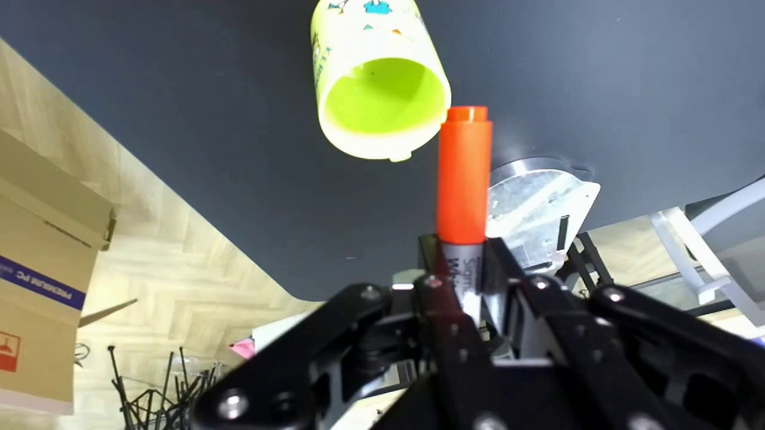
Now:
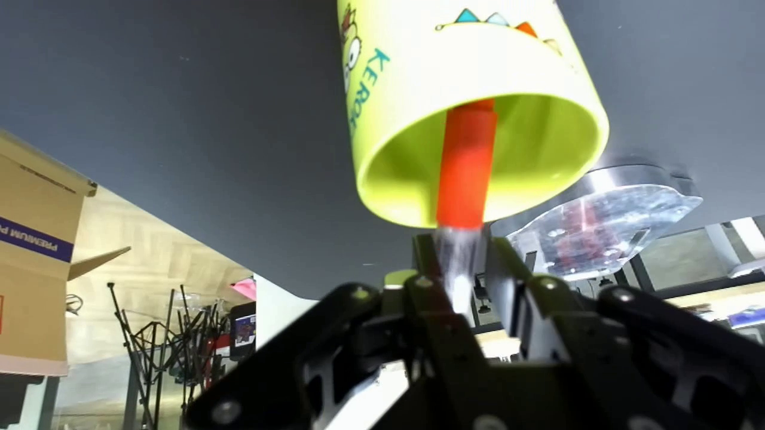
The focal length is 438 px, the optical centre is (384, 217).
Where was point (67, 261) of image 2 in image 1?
[79, 309]
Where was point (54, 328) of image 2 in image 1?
[63, 371]
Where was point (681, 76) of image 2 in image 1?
[543, 84]
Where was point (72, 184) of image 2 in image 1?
[88, 238]
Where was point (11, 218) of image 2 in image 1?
[32, 267]
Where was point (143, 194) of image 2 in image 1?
[180, 180]
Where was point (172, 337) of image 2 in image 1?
[168, 406]
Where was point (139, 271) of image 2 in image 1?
[140, 332]
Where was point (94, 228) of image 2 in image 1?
[103, 286]
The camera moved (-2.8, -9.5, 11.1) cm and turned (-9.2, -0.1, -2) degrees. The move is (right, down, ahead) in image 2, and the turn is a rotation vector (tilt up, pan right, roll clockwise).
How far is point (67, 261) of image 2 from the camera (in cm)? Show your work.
Same point in image 1: (79, 309)
Lens distortion: small
Corrected for the turn = (79, 309) rotated by (9.2, 0.1, 2) degrees = (84, 227)
Disparity in y = 227 - 261 = -34 px
Pixels from centre = 227 - 217 = 10 px
Depth = (focal length * move down - pixels from centre * move ahead) / disparity = (438 * (-9.5) - 10 * 11.1) / (-34) = (-4161 - 111) / (-34) = -4272 / (-34) = 125.6 cm
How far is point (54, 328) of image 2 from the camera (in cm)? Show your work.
Same point in image 1: (63, 371)
Lens distortion: small
Corrected for the turn = (63, 371) rotated by (9.2, 0.1, 2) degrees = (73, 285)
Disparity in y = 285 - 328 = -43 px
Pixels from centre = 285 - 217 = 68 px
Depth = (focal length * move down - pixels from centre * move ahead) / disparity = (438 * (-9.5) - 68 * 11.1) / (-43) = (-4161 - 754.8) / (-43) = -4915.8 / (-43) = 114.3 cm
